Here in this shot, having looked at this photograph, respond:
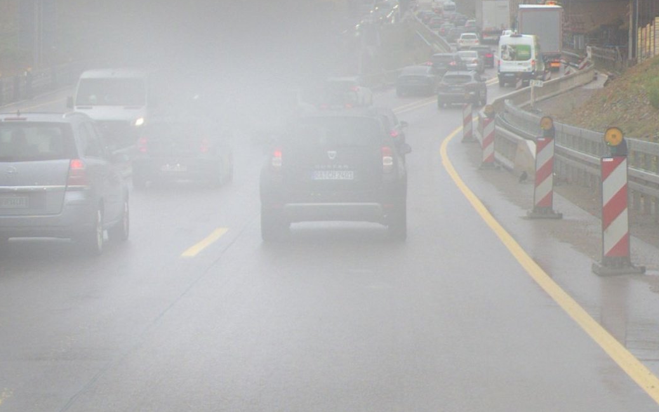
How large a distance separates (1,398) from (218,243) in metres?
14.0

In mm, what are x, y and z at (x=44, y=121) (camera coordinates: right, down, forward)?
(-3068, -903, 23530)

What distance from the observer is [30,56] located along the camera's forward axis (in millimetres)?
23225

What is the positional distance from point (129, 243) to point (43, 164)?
125 centimetres

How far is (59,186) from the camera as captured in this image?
23254mm

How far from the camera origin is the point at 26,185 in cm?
2322

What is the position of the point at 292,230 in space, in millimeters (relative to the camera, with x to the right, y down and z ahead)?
(-432, 293, 25911)

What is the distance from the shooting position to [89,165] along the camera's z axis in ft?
76.9

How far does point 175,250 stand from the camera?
25.8 metres

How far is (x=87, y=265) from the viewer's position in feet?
76.6

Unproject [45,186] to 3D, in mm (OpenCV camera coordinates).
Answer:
(-3017, -210, 23234)

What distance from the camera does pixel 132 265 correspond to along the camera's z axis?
23.2m

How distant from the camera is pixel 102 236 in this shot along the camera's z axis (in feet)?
77.1

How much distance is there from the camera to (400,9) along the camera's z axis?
2586cm
